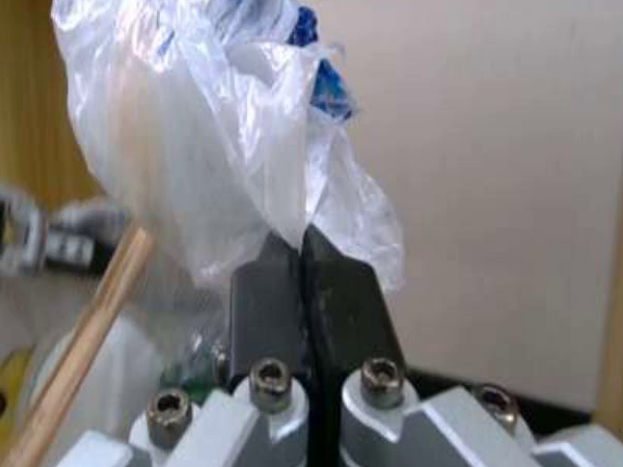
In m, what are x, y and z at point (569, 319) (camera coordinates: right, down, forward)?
(0.421, 0.106, 0.874)

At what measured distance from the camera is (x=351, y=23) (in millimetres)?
917

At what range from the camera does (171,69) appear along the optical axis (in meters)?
0.140

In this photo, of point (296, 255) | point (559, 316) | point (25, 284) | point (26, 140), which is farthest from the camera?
point (559, 316)

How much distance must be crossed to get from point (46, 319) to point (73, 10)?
0.485ft

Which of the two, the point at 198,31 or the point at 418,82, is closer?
the point at 198,31

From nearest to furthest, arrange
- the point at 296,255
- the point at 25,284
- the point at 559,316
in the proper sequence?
the point at 296,255
the point at 25,284
the point at 559,316

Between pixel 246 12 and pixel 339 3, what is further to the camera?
pixel 339 3

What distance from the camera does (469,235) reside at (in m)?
0.911

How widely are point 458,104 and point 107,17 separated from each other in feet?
2.583

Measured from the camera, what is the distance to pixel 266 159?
5.47 inches

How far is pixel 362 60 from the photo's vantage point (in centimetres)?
92.2

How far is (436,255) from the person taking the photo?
94.1 cm

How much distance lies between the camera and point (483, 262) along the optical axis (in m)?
0.911

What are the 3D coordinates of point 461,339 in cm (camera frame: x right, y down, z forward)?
(27.2, 14.7, 95.2)

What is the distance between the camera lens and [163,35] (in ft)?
0.475

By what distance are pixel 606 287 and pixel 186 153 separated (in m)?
0.865

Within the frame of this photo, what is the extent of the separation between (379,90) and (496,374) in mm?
436

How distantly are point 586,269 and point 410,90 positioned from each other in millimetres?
353

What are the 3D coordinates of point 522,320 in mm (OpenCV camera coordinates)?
(359, 112, 903)

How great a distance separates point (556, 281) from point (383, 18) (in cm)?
43.7

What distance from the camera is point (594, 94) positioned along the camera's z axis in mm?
798

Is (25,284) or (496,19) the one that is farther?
(496,19)
